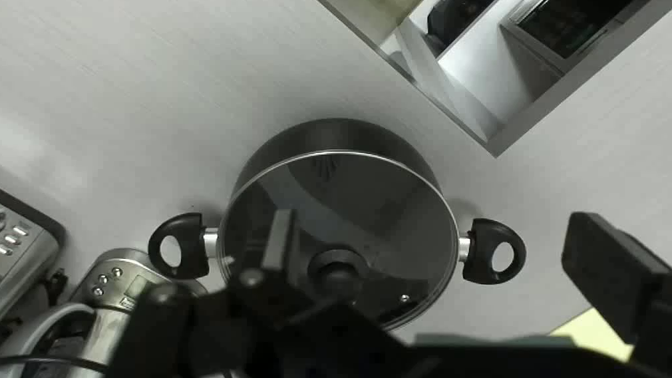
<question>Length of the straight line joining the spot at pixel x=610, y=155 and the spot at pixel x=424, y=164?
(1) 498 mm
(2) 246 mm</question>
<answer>2</answer>
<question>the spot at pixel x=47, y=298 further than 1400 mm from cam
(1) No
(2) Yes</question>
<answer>1</answer>
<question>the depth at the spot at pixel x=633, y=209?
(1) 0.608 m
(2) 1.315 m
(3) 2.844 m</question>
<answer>1</answer>
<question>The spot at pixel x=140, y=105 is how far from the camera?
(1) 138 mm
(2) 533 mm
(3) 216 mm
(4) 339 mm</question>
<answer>2</answer>
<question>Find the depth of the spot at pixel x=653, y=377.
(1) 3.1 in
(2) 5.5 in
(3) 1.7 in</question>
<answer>1</answer>
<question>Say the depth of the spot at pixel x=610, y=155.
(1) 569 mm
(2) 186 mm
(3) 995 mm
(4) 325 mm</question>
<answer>1</answer>
